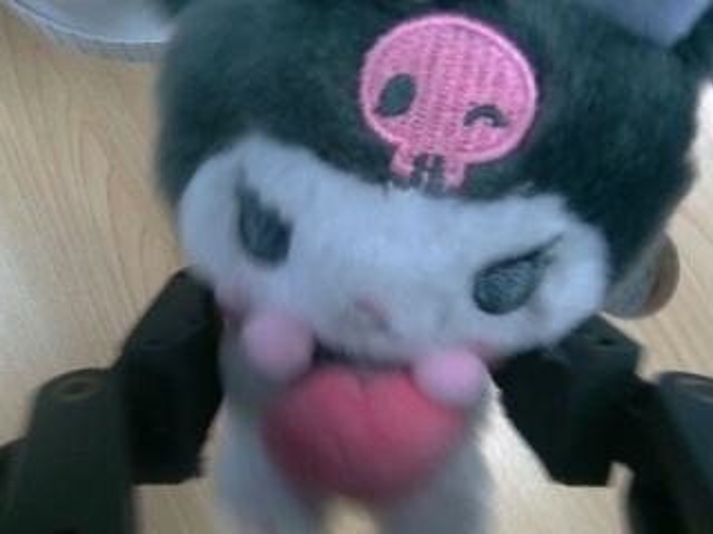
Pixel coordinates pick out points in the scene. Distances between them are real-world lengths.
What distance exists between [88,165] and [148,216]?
0.034 meters

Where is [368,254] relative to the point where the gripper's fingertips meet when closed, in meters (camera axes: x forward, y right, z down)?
(-0.041, 0.004, -0.008)

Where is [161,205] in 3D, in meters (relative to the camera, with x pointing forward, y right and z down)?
(0.203, -0.085, -0.027)

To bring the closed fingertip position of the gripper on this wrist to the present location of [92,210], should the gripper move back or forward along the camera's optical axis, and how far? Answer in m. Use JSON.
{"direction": "forward", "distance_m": 0.086}

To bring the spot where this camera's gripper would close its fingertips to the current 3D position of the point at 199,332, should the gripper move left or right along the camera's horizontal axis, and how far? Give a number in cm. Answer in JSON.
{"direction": "left", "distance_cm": 2.4}

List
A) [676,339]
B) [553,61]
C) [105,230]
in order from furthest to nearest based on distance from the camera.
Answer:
[676,339] → [105,230] → [553,61]

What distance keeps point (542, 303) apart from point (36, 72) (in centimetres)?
22.5

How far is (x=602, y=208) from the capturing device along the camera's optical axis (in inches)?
2.91

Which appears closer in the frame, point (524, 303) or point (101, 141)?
point (524, 303)

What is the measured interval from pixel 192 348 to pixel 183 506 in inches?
6.29

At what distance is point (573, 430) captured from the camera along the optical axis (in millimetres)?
79

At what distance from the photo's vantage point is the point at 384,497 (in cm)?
7.2

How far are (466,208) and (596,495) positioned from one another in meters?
0.216

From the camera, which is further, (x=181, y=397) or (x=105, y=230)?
(x=105, y=230)

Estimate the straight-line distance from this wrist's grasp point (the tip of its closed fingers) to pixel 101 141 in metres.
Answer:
0.153

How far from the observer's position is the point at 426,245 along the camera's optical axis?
7.2 cm

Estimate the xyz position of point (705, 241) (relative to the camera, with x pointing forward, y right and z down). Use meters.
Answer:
(0.246, 0.165, -0.012)

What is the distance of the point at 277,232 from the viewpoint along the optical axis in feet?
0.241

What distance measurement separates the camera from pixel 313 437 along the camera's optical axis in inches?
2.87

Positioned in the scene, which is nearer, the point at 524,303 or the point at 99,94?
the point at 524,303

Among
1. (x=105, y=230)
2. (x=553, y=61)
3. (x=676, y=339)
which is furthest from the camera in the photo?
(x=676, y=339)

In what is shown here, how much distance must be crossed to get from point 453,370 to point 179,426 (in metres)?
0.044

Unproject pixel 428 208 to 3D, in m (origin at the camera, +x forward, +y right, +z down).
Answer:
(0.072, 0.010, -0.009)

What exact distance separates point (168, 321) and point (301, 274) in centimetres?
2.4

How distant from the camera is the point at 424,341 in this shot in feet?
0.249

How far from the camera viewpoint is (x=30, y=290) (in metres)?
0.193

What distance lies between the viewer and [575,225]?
2.93 inches
